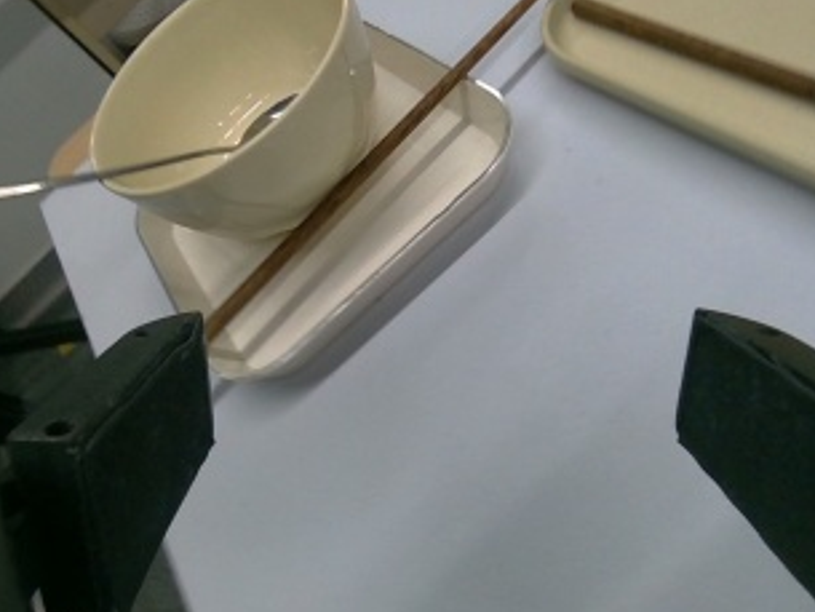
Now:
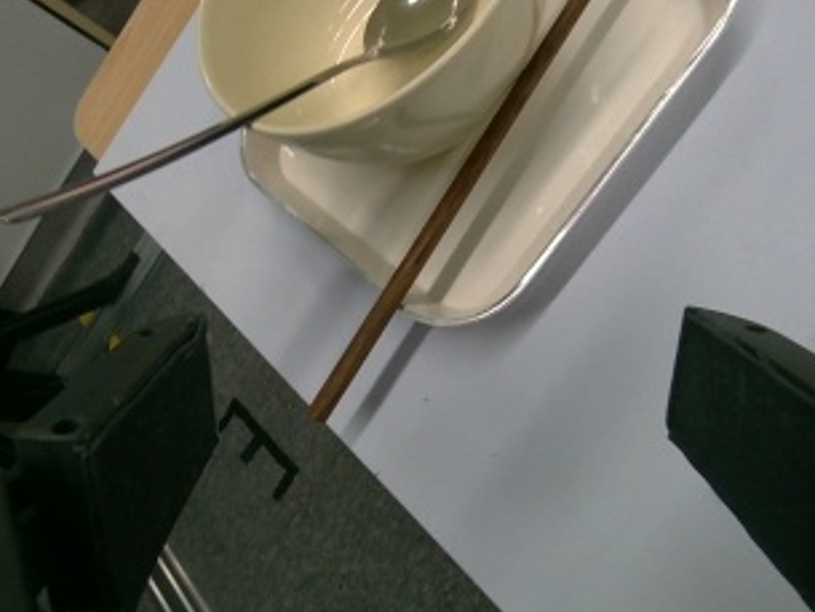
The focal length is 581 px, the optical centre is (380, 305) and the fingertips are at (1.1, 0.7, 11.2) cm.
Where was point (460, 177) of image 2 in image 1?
[271, 256]
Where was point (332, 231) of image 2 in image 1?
[187, 287]
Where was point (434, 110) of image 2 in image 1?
[244, 195]
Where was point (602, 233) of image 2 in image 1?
[385, 321]
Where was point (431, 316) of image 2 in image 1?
[233, 372]
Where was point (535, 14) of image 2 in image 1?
[351, 134]
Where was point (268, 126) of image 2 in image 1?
[120, 185]
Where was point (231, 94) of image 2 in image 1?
[103, 159]
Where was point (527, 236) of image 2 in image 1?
[322, 313]
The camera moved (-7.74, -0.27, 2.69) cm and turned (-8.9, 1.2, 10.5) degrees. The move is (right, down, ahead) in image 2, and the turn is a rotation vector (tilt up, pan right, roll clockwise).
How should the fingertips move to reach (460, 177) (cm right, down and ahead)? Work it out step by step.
Same point in image 1: (271, 256)
Lens distortion: small
Without the rotation = (271, 256) rotated by (8.9, -1.2, -10.5) degrees = (240, 186)
Disparity in x = 240 - 460 = -220 px
Pixels from centre = 240 - 380 = -140 px
Depth = (focal length × move right - pixels from centre × move ahead) / disparity = (581 × (-7.74) - (-140) × 2.69) / (-220) = (-4496.94 - (-376.6)) / (-220) = -4120.34 / (-220) = 18.7 cm
Right of the camera = (x - centre x) × depth / focal length = (460 - 380) × 18.7 / 581 = 2.6 cm
Down from the camera = (y - centre y) × depth / focal length = (177 - 305) × 18.7 / 581 = -4.1 cm
From the fingertips = (right, down, depth) - fingertips = (2.6, -4.1, 18.7) - (1.1, 0.7, 11.2) = (1.5, -4.8, 7.5) cm
Between the fingers? no
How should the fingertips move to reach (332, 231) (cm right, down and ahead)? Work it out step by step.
Same point in image 1: (187, 287)
Lens distortion: small
Without the rotation = (187, 287) rotated by (8.9, -1.2, -10.5) degrees = (163, 233)
Disparity in x = 163 - 332 = -169 px
Pixels from centre = 163 - 380 = -217 px
Depth = (focal length × move right - pixels from centre × move ahead) / disparity = (581 × (-7.74) - (-217) × 2.69) / (-169) = (-4496.94 - (-583.73)) / (-169) = -3913.21 / (-169) = 23.2 cm
Right of the camera = (x - centre x) × depth / focal length = (332 - 380) × 23.2 / 581 = -1.9 cm
Down from the camera = (y - centre y) × depth / focal length = (231 - 305) × 23.2 / 581 = -3.0 cm
From the fingertips = (right, down, depth) - fingertips = (-1.9, -3.0, 23.2) - (1.1, 0.7, 11.2) = (-3.0, -3.7, 12.0) cm
Between the fingers? no
